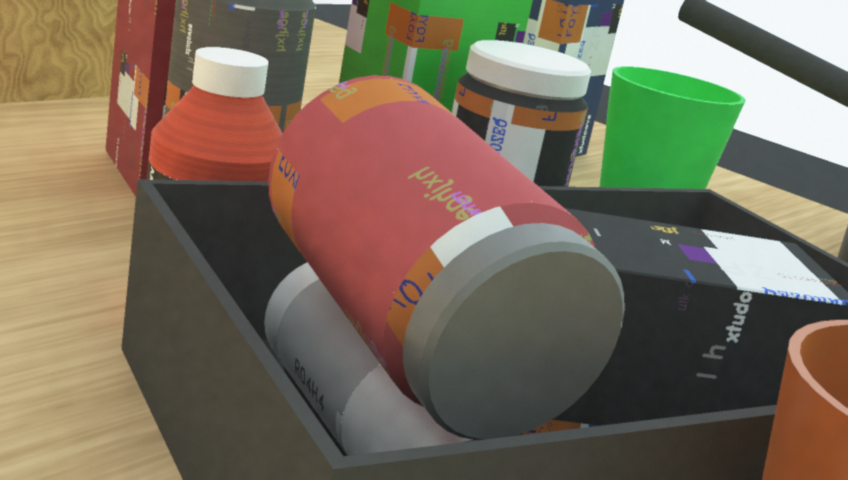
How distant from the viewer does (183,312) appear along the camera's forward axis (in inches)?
14.40

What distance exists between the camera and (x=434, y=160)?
33.2 cm

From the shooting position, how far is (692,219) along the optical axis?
560 mm

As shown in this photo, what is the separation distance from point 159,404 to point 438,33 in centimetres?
27.7

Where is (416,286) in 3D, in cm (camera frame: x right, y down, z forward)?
(-0.2, 1.3, 30.4)

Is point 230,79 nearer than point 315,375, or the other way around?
point 315,375

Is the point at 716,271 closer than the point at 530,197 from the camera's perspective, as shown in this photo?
No

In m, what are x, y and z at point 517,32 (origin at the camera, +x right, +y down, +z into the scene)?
(0.053, -0.118, 0.610)

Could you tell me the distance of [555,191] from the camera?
1.676 feet

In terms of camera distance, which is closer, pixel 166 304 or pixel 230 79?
pixel 166 304

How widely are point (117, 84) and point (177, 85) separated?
0.133 meters

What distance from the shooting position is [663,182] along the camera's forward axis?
0.692 m

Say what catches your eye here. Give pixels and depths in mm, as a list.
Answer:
- cup (665, 129): 676 mm

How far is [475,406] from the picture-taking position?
1.030 ft

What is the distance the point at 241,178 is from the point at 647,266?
0.548 ft

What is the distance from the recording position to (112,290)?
495 mm

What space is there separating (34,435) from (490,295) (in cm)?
18.5

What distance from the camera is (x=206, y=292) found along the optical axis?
343 millimetres
